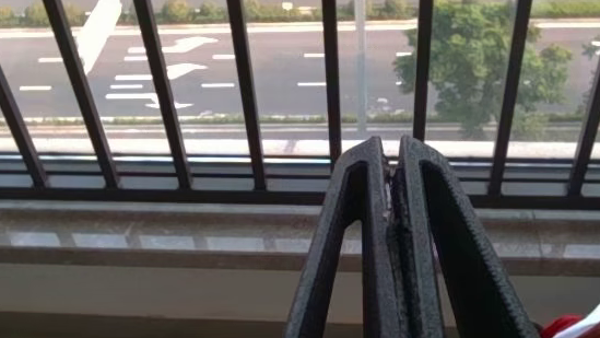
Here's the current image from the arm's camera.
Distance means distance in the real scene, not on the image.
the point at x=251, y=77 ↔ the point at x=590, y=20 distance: 47.9 cm
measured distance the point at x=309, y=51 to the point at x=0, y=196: 62.4 cm
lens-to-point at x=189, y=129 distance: 120.1 cm
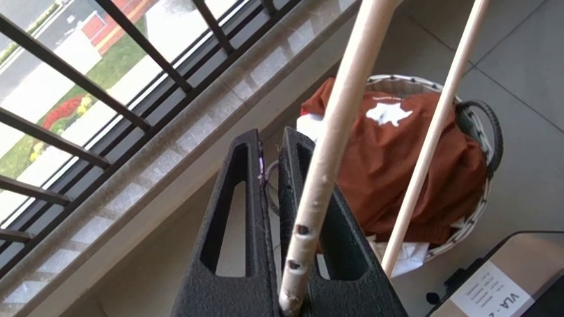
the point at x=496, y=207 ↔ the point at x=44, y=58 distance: 102.1 cm
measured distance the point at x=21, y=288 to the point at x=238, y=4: 83.6 cm
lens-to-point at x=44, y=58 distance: 68.6 cm
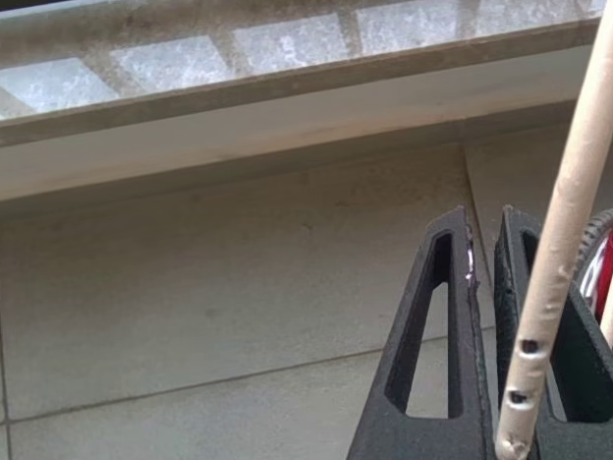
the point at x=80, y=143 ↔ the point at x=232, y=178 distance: 19.3 cm
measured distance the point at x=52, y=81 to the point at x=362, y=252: 37.5 cm
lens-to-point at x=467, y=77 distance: 63.9 cm
